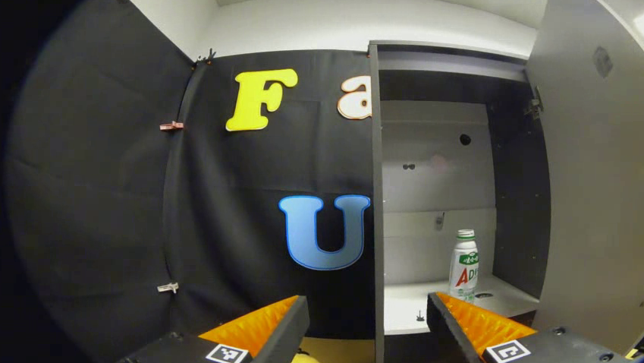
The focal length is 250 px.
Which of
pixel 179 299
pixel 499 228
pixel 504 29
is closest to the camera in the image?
pixel 499 228

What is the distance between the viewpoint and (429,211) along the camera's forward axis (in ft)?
2.080

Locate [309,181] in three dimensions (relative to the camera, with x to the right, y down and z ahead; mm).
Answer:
(-45, 2, 880)

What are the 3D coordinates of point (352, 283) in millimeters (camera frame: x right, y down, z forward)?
(100, 426, 815)

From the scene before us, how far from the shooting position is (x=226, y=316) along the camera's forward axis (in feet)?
2.702

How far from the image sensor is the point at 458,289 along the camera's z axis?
0.424 meters

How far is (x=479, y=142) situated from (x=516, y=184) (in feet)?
0.696

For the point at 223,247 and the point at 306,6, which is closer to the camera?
the point at 223,247

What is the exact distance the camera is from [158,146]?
32.30 inches

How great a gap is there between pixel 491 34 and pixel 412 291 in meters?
1.588

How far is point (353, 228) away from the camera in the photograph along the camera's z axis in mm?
838

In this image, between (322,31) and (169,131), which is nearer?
(169,131)

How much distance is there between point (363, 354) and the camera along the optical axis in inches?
25.63

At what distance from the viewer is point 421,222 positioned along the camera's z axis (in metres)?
0.636

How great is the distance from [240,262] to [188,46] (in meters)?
1.340

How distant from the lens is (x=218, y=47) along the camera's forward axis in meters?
1.057

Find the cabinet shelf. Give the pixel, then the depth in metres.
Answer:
[410,302], 0.489 metres

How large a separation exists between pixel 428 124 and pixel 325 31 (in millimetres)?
839
